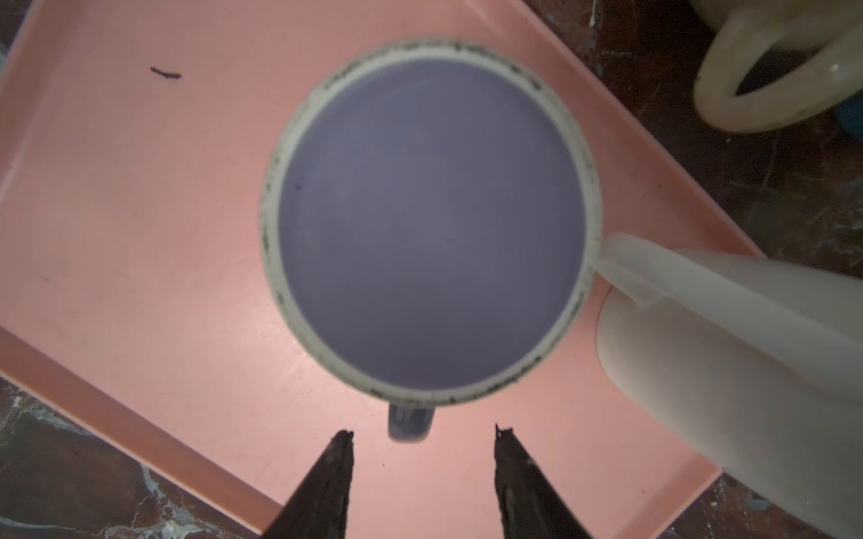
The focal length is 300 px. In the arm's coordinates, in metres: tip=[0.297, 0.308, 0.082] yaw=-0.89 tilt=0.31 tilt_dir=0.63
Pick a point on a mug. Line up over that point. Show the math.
Mug: pixel (756, 25)
Where the gripper would land: (416, 420)
Offset right in the image ≈ 0.120 m
Offset up in the image ≈ 0.128 m
Image right, in the arm's axes = (cos(yaw), sin(yaw)) = (cos(-0.89), sin(-0.89)) = (0.629, -0.777)
Image up, in the arm's axes = (-sin(yaw), cos(yaw)) = (0.777, 0.629)
Move = offset right × image right + offset up × image up = 0.120 × (0.629, -0.777) + 0.128 × (0.777, 0.629) = (0.175, -0.013) m
New position = tip + move = (0.297, 0.308) + (0.175, -0.013) = (0.472, 0.295) m
Length of the move = √(0.175² + (-0.013)²) = 0.175 m
Lined up before the move (within 0.02 m)? 0.175 ≥ 0.02, so no
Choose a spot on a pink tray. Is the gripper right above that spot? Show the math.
Pink tray: pixel (145, 335)
Where the gripper would land: (416, 420)
Offset right in the image ≈ -0.139 m
Offset up in the image ≈ 0.010 m
Image right, in the arm's axes = (cos(yaw), sin(yaw)) = (cos(-0.89), sin(-0.89)) = (0.629, -0.777)
Image up, in the arm's axes = (-sin(yaw), cos(yaw)) = (0.777, 0.629)
Move = offset right × image right + offset up × image up = -0.139 × (0.629, -0.777) + 0.010 × (0.777, 0.629) = (-0.080, 0.114) m
New position = tip + move = (0.297, 0.308) + (-0.080, 0.114) = (0.217, 0.422) m
Length of the move = √((-0.080)² + 0.114²) = 0.139 m
Lined up (within 0.02 m)? 0.139 ≥ 0.02, so no
